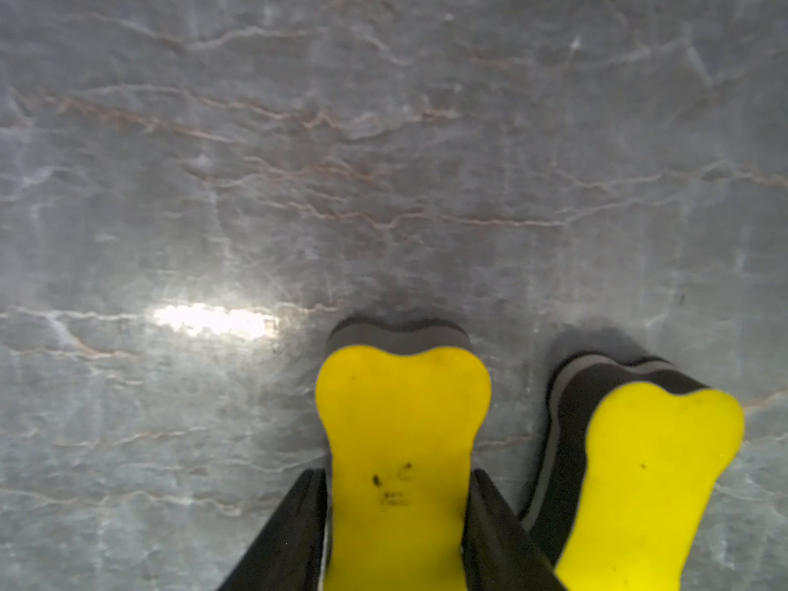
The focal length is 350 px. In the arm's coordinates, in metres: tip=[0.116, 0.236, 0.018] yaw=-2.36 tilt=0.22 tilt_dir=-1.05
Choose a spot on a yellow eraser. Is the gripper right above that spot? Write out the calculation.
Yellow eraser: at (402, 422)
Where the gripper would land: (391, 494)
Error right in the image ≈ 0.001 m
Error up in the image ≈ 0.027 m
Image right, in the arm's axes = (cos(yaw), sin(yaw)) = (cos(-2.36), sin(-2.36)) = (-0.710, -0.704)
Image up, in the arm's axes = (-sin(yaw), cos(yaw)) = (0.704, -0.710)
Move = error right × image right + error up × image up = 0.001 × (-0.710, -0.704) + 0.027 × (0.704, -0.710) = (0.018, -0.020) m
Goal = tip + move = (0.116, 0.236) + (0.018, -0.020) = (0.134, 0.216) m
Distance to move = √(0.018² + (-0.020)²) = 0.027 m
Lined up (within 0.02 m)? 0.027 ≥ 0.02, so no
